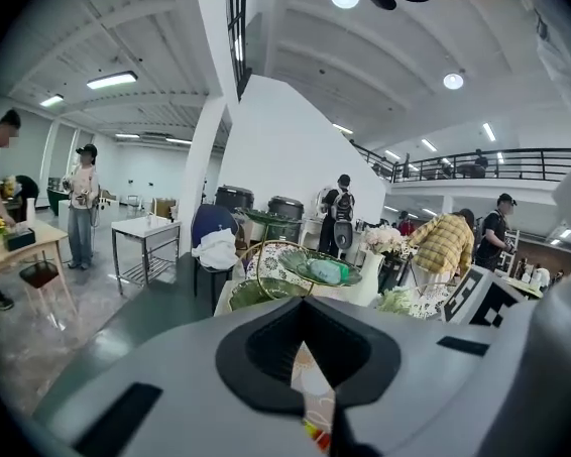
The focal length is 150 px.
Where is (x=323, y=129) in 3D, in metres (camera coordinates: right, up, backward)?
(0.787, 2.146, -2.866)

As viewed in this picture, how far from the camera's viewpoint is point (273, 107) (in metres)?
2.606

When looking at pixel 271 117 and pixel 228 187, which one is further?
pixel 271 117

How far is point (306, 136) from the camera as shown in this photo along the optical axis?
282.9 cm

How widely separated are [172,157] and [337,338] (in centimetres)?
594.6

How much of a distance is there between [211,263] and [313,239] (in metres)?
2.238

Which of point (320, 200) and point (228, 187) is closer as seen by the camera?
point (228, 187)

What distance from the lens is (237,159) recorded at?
2698 mm

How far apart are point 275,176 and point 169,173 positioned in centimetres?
384.7

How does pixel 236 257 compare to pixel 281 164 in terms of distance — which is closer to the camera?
pixel 236 257

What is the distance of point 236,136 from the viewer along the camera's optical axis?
8.596 ft

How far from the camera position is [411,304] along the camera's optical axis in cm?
37.0

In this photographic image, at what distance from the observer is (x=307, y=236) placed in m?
2.951

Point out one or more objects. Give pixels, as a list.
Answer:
- packet (317,436)

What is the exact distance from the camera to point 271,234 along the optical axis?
2.368 metres

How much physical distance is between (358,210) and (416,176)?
3197 mm

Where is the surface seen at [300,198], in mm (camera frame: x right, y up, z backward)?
(291, 613, -3017)

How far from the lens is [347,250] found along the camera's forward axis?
3.233m
